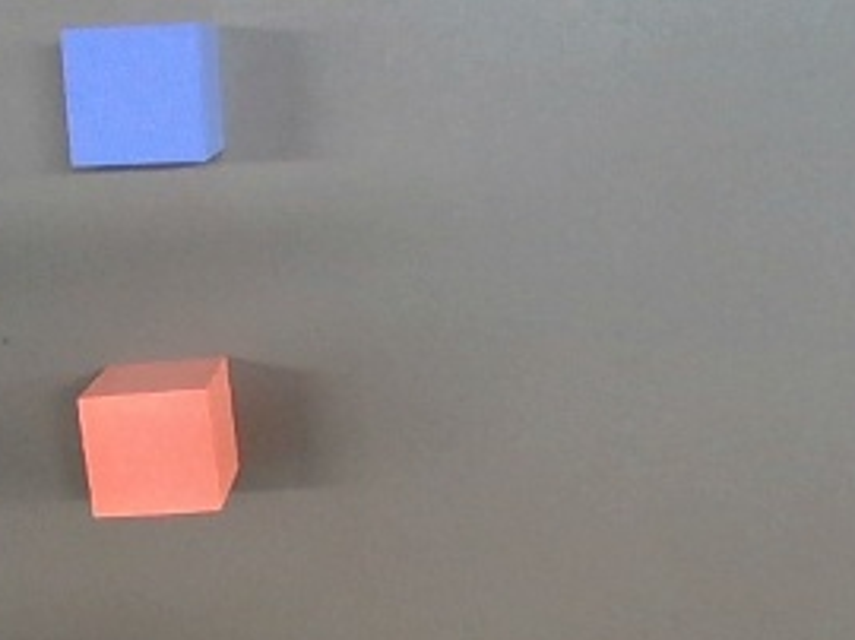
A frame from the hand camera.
Question: If this photo were printed on thin paper and viewed from the front, which side would the sky-blue block located at x=144, y=87 be on, right or left?
Answer: left

Question: Viewing this photo on a small screen that starts at the top and scrolls down, which of the orange block located at x=156, y=426 or the sky-blue block located at x=144, y=87 comes into view first?
Answer: the sky-blue block

Question: If the robot turns its camera a little to the left, does the sky-blue block located at x=144, y=87 move toward the middle of the view?
Answer: yes

